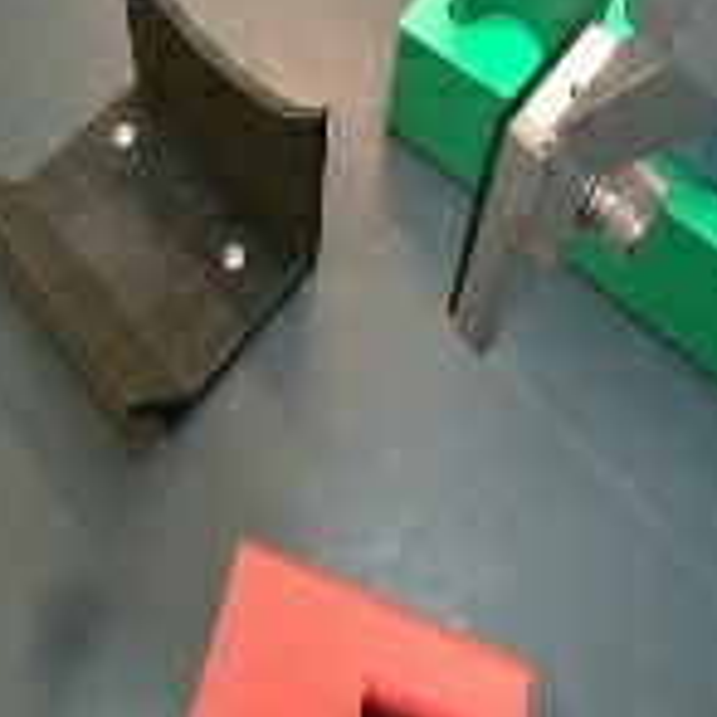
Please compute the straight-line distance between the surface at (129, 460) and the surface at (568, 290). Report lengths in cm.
19.7 centimeters
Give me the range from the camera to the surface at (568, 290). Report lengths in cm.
34.9 centimeters
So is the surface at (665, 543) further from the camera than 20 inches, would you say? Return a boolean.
false
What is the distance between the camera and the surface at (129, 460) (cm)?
29.8 centimeters
